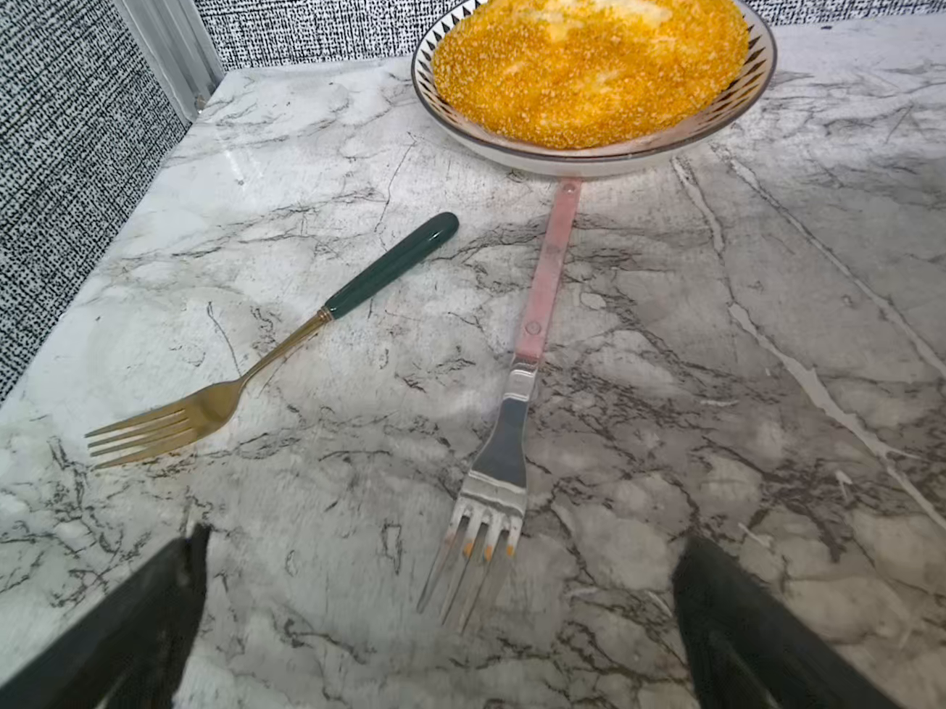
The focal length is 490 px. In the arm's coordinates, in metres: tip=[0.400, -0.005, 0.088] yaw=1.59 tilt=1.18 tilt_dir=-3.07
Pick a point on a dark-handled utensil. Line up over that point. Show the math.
Dark-handled utensil: at (187, 419)
Going straight down, the gripper lands at: (457, 625)
Offset right in the image ≈ -0.115 m
Offset up in the image ≈ 0.072 m
Image right, in the arm's axes = (cos(yaw), sin(yaw)) = (cos(1.59), sin(1.59)) = (-0.019, 1.000)
Image up, in the arm's axes = (-sin(yaw), cos(yaw)) = (-1.000, -0.019)
Move = offset right * image right + offset up * image up = -0.115 * (-0.019, 1.000) + 0.072 * (-1.000, -0.019) = (-0.070, -0.116) m
Goal = tip + move = (0.400, -0.005) + (-0.070, -0.116) = (0.330, -0.121) m
Distance to move = sqrt((-0.070)^2 + (-0.116)^2) = 0.135 m
Lined up to begin with (within 0.02 m)? 0.135 >= 0.02, so no
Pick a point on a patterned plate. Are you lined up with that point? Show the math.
Patterned plate: at (622, 156)
Going straight down, the gripper lands at: (457, 625)
Offset right in the image ≈ 0.087 m
Offset up in the image ≈ 0.167 m
Image right, in the arm's axes = (cos(yaw), sin(yaw)) = (cos(1.59), sin(1.59)) = (-0.019, 1.000)
Image up, in the arm's axes = (-sin(yaw), cos(yaw)) = (-1.000, -0.019)
Move = offset right * image right + offset up * image up = 0.087 * (-0.019, 1.000) + 0.167 * (-1.000, -0.019) = (-0.169, 0.084) m
Goal = tip + move = (0.400, -0.005) + (-0.169, 0.084) = (0.231, 0.079) m
Distance to move = sqrt((-0.169)^2 + 0.084^2) = 0.189 m
Lined up (within 0.02 m)? 0.189 >= 0.02, so no
